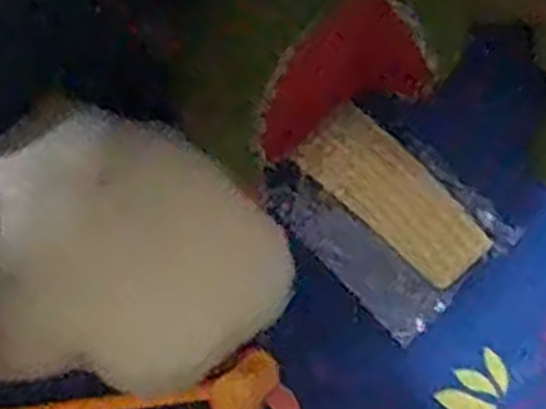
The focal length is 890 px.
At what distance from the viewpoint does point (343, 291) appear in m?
0.495

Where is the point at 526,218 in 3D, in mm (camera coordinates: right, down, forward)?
(141, 8, 491)

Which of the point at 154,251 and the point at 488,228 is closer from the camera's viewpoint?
the point at 154,251

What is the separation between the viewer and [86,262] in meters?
0.434

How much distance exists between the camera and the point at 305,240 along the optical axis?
497 millimetres

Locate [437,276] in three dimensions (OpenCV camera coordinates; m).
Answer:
(0.092, 0.040, 0.497)

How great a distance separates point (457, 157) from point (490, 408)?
0.138 metres

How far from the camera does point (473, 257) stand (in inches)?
19.53

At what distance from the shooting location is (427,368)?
0.483 meters

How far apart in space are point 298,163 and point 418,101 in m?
0.074

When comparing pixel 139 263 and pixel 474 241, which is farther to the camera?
pixel 474 241

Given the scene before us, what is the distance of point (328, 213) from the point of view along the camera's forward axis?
1.650ft

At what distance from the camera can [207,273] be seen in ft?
1.484

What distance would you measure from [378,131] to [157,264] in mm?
146

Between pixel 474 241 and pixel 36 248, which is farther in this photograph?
pixel 474 241

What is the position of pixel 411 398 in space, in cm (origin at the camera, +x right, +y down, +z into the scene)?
(7.5, 10.5, 48.1)

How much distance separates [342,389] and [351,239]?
83 millimetres

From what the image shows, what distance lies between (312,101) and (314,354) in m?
0.139

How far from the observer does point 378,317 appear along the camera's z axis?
49.3 cm

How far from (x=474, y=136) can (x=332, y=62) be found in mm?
89

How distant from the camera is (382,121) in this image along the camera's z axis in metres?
0.495
